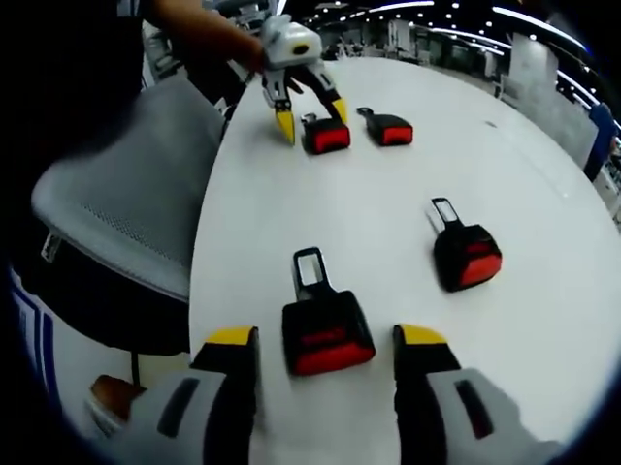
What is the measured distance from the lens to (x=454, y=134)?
26.4 cm

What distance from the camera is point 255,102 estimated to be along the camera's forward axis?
46.8cm

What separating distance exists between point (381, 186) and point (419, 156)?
8.8cm

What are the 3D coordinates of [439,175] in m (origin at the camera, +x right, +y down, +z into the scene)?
(0.143, -0.073, 0.202)

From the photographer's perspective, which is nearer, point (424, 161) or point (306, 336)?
point (306, 336)

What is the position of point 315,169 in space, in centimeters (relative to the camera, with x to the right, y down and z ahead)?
(-0.2, -7.9, 22.8)

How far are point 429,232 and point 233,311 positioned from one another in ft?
0.575

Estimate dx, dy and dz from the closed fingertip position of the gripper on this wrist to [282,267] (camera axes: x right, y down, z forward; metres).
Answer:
(-0.031, -0.038, 0.034)

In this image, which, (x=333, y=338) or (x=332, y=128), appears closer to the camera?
(x=333, y=338)

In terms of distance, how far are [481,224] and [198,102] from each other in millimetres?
525

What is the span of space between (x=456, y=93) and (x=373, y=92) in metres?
0.386

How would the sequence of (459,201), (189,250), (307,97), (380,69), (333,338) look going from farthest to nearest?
(380,69)
(307,97)
(189,250)
(459,201)
(333,338)

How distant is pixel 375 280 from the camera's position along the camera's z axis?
0.144m

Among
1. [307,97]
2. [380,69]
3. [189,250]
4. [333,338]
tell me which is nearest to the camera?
[333,338]

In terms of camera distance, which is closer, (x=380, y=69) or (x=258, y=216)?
(x=258, y=216)

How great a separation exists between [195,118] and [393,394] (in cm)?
48.0

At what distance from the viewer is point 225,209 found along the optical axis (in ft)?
0.683

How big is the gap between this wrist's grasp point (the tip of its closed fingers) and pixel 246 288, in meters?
0.069

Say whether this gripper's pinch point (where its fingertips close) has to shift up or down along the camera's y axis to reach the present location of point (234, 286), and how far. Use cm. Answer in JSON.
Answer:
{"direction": "up", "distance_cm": 2.2}

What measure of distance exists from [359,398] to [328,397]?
0.77 inches

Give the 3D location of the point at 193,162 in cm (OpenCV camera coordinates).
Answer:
(-20.1, -12.3, 27.4)

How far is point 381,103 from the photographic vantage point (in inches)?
14.05

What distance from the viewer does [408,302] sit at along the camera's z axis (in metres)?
0.130

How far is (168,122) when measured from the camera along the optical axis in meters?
0.223

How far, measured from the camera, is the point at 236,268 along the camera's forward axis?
0.163 metres

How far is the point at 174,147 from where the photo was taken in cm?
23.3

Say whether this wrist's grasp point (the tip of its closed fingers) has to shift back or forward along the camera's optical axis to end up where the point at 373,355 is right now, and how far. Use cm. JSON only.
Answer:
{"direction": "back", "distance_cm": 2.8}
